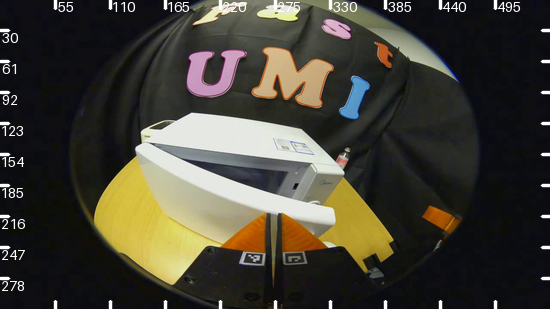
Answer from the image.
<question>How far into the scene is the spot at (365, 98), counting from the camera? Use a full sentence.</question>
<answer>Along the camera's viewing axis, the spot at (365, 98) is 65.1 centimeters out.</answer>
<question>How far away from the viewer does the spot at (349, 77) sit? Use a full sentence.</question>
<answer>Seen from the camera, the spot at (349, 77) lies at a depth of 57.7 centimeters.</answer>
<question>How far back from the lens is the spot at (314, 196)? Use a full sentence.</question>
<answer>The distance from the camera to the spot at (314, 196) is 29.4 centimeters.</answer>
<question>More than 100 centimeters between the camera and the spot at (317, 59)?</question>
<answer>nope</answer>
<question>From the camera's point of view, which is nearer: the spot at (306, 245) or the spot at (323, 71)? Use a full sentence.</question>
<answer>Between the spot at (306, 245) and the spot at (323, 71), the lens is nearest to the spot at (306, 245).</answer>
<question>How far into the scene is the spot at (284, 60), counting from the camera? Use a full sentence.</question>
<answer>The range from the camera to the spot at (284, 60) is 51.3 centimeters.</answer>
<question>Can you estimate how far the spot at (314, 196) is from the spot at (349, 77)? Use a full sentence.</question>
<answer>Between the spot at (349, 77) and the spot at (314, 196), the distance is 76.6 centimeters.</answer>
